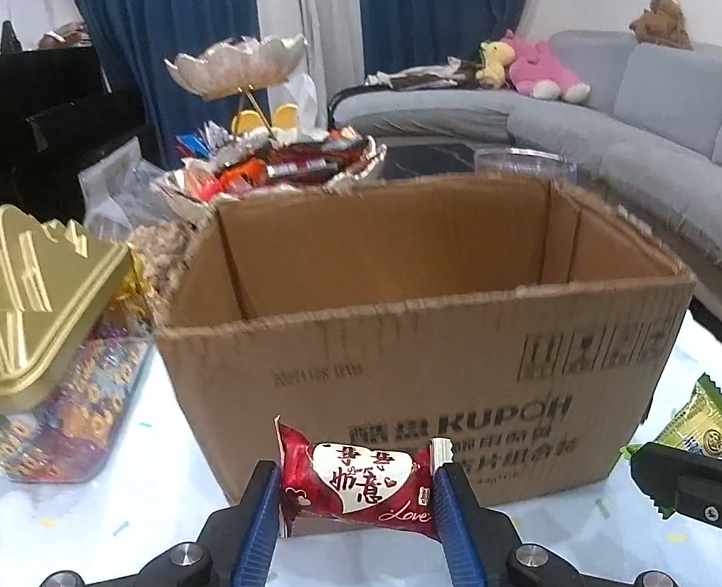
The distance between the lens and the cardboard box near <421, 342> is 0.153m.
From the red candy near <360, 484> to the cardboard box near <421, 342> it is 0.060m.
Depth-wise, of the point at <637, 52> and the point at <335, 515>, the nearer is the point at <335, 515>.
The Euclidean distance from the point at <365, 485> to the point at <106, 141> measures 2.206m.
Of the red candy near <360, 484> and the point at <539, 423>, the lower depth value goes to the red candy near <360, 484>.
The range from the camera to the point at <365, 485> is 0.107m.
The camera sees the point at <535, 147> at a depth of 1.574m.
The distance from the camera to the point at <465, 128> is 1.797m.
